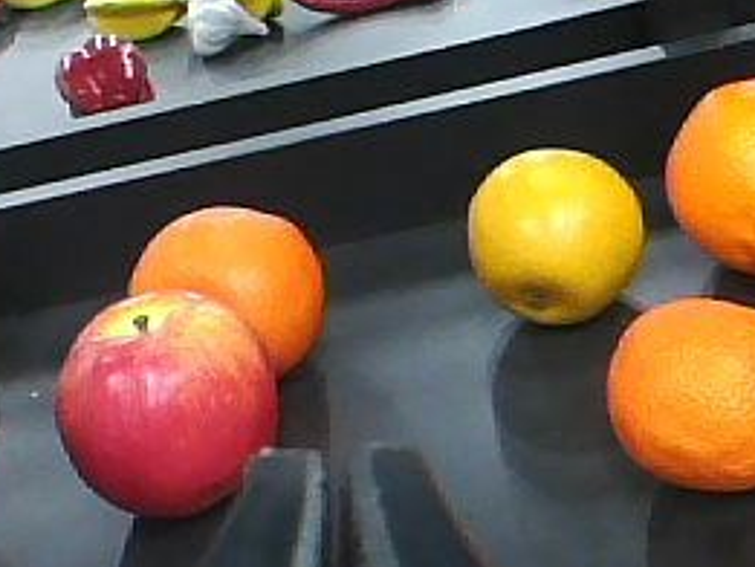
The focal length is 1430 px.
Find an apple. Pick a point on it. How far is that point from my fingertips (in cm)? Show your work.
Where the fingertips would meet: at (329, 554), depth: about 12.0 cm
Apple: at (166, 403), depth: about 59.3 cm
Forward = object depth - fingertip depth = 59.3 - 12.0 = 47.3 cm
Right of the fingertips: about -6.7 cm
Down from the fingertips: about 5.5 cm
Distance = sqrt(forward^2 + right^2 + down^2) = sqrt(47.3^2 + (-6.7)^2 + 5.5^2) = 48.1 cm
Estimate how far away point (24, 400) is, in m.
0.770
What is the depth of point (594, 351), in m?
0.672
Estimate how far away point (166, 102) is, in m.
0.948
